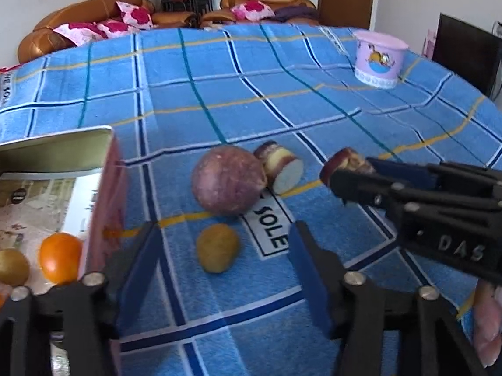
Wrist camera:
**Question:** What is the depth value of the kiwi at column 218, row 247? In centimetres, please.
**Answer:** 14.6 centimetres

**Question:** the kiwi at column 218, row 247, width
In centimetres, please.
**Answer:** 2.5 centimetres

